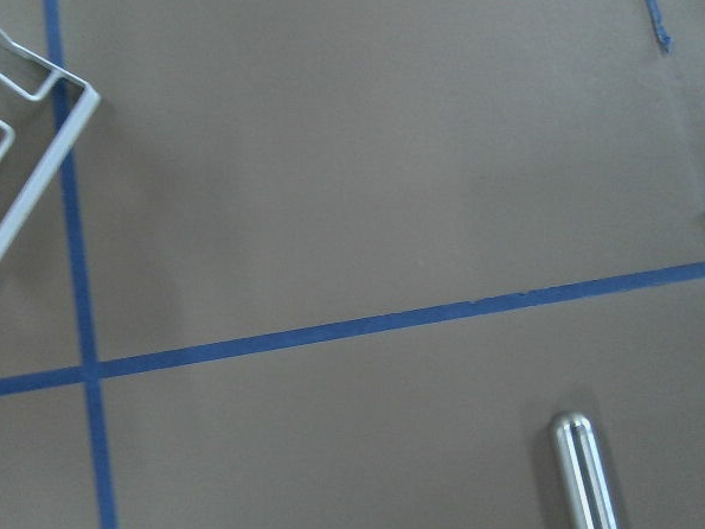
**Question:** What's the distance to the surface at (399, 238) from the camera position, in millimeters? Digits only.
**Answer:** 363

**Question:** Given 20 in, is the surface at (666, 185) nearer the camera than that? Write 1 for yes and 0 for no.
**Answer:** 1

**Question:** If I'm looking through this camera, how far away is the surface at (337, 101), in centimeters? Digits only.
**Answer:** 38.0

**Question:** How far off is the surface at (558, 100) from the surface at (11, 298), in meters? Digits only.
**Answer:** 0.389

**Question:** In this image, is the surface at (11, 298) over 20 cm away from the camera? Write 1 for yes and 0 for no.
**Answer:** 1

